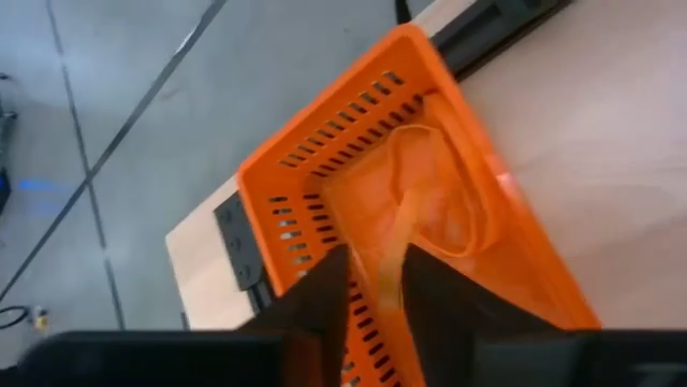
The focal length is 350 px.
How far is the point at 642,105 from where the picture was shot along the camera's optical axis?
5.32 inches

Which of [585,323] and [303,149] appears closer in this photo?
[585,323]

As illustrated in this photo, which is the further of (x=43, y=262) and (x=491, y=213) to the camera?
(x=43, y=262)

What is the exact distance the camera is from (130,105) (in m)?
2.049

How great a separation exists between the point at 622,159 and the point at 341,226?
13.7 cm

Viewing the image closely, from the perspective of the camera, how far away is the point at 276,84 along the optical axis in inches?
54.06

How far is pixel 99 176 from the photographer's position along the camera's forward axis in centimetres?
229.7

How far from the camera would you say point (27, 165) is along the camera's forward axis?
122.65 inches

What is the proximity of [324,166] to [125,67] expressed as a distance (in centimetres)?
242.3

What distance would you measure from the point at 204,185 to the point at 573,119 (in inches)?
65.93

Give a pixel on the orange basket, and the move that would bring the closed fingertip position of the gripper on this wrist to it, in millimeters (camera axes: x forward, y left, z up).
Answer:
(321, 151), offset (74, 23, 43)

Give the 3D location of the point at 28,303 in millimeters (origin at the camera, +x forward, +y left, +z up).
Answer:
(3112, 2871, -961)

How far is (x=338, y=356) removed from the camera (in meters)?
0.079

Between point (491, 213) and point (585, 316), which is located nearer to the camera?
point (585, 316)

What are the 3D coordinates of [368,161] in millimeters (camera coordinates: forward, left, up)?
(198, -13, 20)

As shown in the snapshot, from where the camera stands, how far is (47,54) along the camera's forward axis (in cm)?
281.2

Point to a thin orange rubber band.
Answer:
[413,204]

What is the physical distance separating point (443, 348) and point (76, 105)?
3.212 meters

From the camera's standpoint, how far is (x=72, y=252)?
8.418ft
